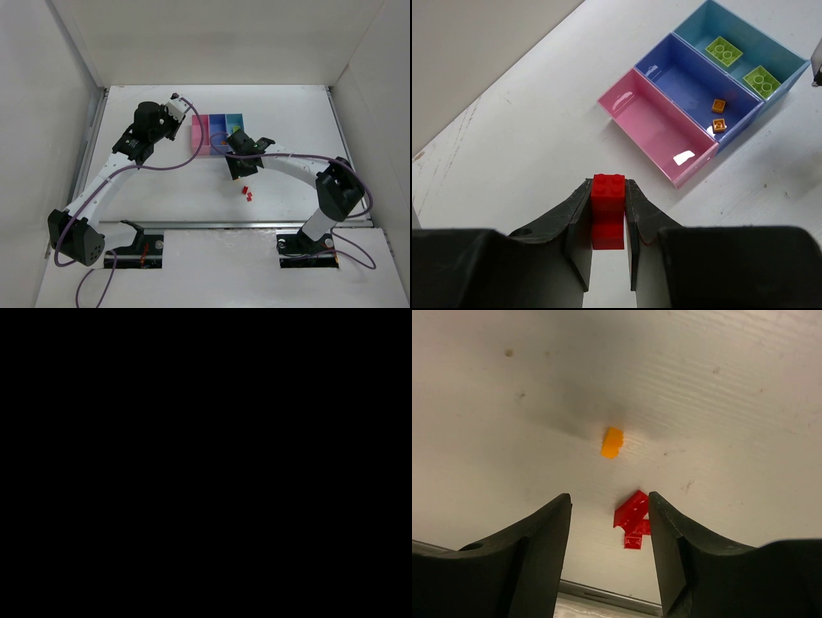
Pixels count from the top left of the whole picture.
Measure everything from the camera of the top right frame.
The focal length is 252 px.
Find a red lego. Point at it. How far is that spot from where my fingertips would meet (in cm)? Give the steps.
Where the fingertips would meet: at (608, 185), depth: about 14.9 cm
Red lego: at (608, 215), depth: about 12.3 cm
Forward = object depth - fingertip depth = 12.3 - 14.9 = -2.6 cm
Right of the fingertips: about 0.1 cm
Down from the fingertips: about 1.2 cm
Straight-line distance = sqrt(forward^2 + right^2 + down^2) = sqrt((-2.6)^2 + 0.1^2 + 1.2^2) = 2.9 cm
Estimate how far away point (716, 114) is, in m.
0.383
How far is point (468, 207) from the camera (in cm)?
47.3
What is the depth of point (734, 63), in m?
0.390
